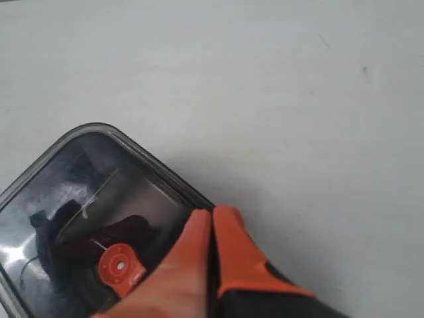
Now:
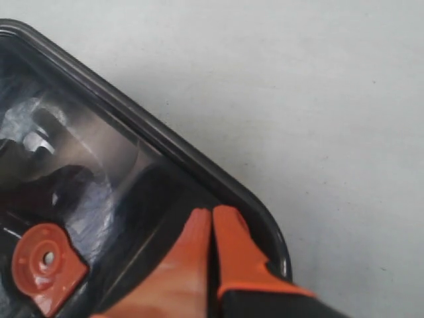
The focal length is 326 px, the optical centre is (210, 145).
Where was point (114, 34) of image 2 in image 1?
[156, 141]
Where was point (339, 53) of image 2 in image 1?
[297, 156]
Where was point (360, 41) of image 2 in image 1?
[309, 149]
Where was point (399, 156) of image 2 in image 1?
[335, 222]
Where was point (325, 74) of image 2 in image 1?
[288, 169]
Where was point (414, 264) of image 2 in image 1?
[346, 294]
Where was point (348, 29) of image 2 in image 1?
[302, 141]
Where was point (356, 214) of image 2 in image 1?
[308, 260]
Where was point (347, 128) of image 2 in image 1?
[302, 203]
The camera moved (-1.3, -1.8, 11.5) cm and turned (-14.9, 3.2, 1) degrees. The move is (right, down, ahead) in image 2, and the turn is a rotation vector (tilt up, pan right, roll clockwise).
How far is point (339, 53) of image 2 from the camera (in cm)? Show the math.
In image 1: (297, 156)
Lens distortion: small
Corrected for the turn = (297, 156) rotated by (14.9, -3.2, -1) degrees = (279, 69)
Shift in x = 279 - 339 = -60 px
Pixels from centre = 279 - 210 = 69 px
Depth = (focal length × move right - pixels from centre × move ahead) / shift = (326 × (-1.3) - 69 × 11.5) / (-60) = (-423.8 - 793.5) / (-60) = -1217.3 / (-60) = 20.3 cm
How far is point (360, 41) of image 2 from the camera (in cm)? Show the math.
In image 1: (309, 149)
Lens distortion: small
Corrected for the turn = (309, 149) rotated by (14.9, -3.2, -1) degrees = (291, 61)
Shift in x = 291 - 360 = -69 px
Pixels from centre = 291 - 210 = 81 px
Depth = (focal length × move right - pixels from centre × move ahead) / shift = (326 × (-1.3) - 81 × 11.5) / (-69) = (-423.8 - 931.5) / (-69) = -1355.3 / (-69) = 19.6 cm
